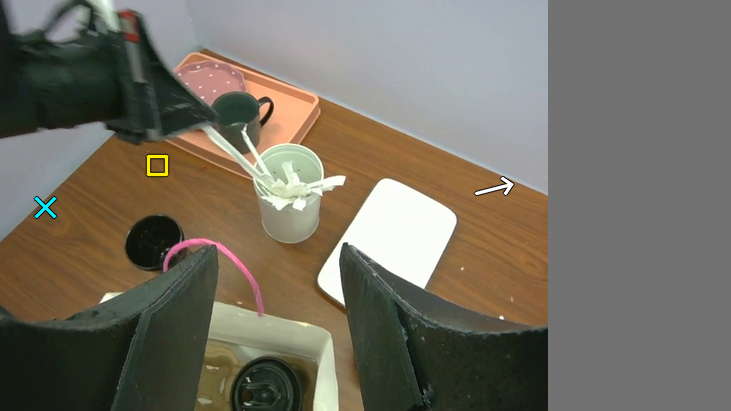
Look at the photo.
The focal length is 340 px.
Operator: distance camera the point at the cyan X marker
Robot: About 669 millimetres
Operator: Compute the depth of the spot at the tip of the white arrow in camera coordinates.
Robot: About 645 millimetres
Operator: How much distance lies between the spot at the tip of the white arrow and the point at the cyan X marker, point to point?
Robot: About 921 millimetres
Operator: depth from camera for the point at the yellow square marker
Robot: About 702 millimetres
